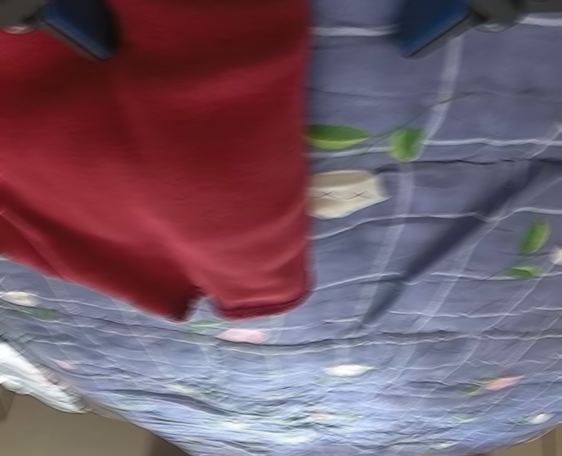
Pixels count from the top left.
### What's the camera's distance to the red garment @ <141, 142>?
152 millimetres.

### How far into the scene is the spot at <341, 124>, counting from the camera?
191 millimetres.

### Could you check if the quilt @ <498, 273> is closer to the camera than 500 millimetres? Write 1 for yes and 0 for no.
1

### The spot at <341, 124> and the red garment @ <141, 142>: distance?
88 millimetres.

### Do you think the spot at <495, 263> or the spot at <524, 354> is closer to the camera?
The spot at <495, 263>.

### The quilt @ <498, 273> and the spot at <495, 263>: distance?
14 millimetres.

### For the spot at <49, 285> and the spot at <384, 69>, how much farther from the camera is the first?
218 millimetres.

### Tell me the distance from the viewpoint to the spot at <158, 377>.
579 millimetres.

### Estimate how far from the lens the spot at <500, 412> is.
654 millimetres.

